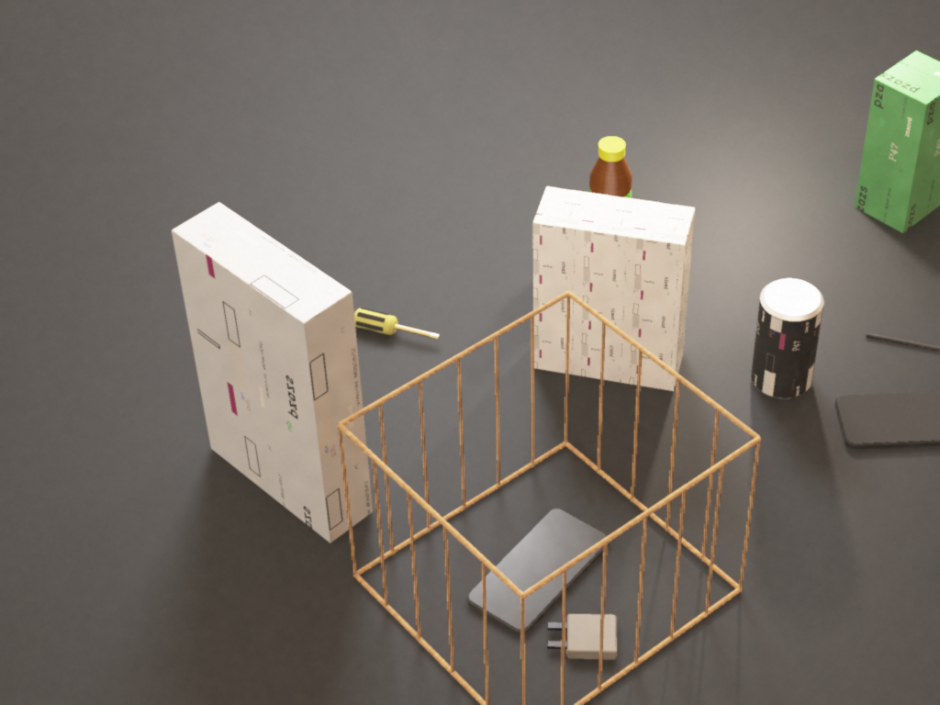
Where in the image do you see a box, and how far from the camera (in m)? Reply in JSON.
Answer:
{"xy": [615, 280], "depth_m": 1.848}

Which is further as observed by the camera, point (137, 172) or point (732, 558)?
point (137, 172)

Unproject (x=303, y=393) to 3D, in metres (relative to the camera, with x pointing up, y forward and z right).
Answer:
(-0.038, 1.657, -0.155)

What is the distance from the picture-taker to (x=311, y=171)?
2.235 meters

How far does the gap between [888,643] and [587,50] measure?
102.8 centimetres

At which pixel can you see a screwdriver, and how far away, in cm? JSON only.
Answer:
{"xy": [384, 323], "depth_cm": 199.7}

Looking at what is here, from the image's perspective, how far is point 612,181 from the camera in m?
2.023

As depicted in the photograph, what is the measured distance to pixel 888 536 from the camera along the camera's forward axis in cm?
177.9

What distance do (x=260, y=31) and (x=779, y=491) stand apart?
1063 millimetres

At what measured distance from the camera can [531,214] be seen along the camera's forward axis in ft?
7.095

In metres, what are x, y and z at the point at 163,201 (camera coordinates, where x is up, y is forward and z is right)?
(0.187, 2.198, -0.379)

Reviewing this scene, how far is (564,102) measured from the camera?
2329 mm

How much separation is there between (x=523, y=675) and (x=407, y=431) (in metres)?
0.430

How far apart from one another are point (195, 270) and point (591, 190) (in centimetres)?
54.8

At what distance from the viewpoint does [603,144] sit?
201.3 cm

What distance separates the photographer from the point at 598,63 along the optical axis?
94.12 inches

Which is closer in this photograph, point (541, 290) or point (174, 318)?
point (541, 290)

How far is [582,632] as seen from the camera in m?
1.685

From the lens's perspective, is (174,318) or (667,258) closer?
(667,258)
